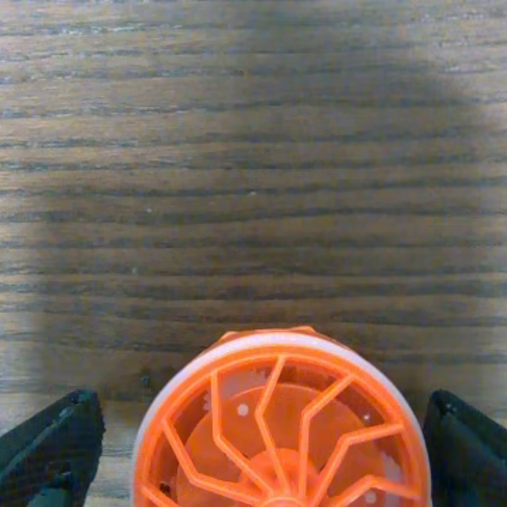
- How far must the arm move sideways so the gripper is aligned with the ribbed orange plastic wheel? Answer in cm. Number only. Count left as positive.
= -0.5
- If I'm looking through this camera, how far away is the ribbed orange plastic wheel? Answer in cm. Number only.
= 7.6
